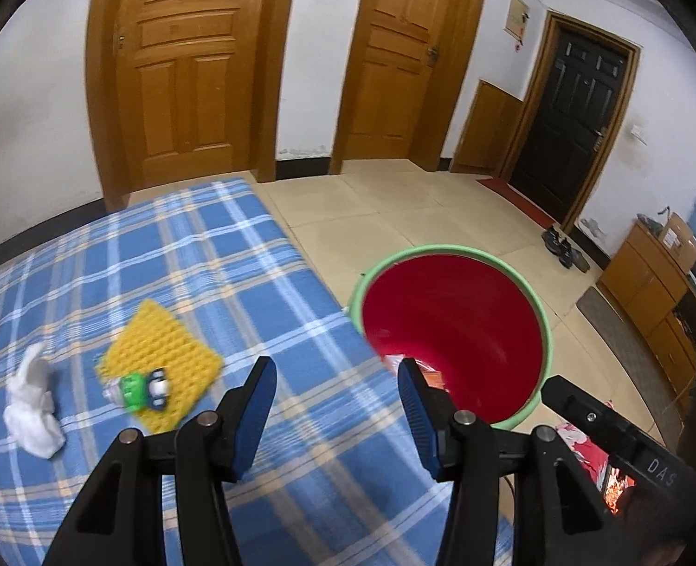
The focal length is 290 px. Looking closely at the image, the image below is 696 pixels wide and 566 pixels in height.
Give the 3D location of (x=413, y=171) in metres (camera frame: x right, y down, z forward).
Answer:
(0.502, -0.854, 2.034)

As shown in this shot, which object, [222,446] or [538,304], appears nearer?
[222,446]

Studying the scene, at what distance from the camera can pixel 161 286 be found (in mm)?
215

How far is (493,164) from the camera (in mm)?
2418

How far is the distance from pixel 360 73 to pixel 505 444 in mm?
1736

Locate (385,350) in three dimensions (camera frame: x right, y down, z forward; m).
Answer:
(0.067, 0.120, 0.497)

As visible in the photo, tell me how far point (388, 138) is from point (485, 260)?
6.459 feet

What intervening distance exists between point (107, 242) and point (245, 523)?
31.3 cm

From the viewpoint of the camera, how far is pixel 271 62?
1035mm

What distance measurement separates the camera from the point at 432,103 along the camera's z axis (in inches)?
71.46

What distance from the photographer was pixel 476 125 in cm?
195.7

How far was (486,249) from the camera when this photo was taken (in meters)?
1.442

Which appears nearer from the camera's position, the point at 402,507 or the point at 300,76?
the point at 402,507

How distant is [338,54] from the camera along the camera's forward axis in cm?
114.7

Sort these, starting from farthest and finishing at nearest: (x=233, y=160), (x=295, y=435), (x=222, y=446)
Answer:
(x=233, y=160) > (x=295, y=435) > (x=222, y=446)

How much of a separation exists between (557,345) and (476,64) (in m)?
1.981

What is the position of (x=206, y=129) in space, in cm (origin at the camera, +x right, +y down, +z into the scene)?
(-78.8, -87.4, 129.8)

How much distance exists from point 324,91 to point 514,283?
1.448m

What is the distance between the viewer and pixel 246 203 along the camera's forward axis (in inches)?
12.63

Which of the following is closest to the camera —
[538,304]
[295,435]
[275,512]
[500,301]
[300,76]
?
[275,512]

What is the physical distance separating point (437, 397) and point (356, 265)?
106.5 cm

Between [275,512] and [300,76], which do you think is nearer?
[275,512]

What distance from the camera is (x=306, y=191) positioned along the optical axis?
1505 millimetres
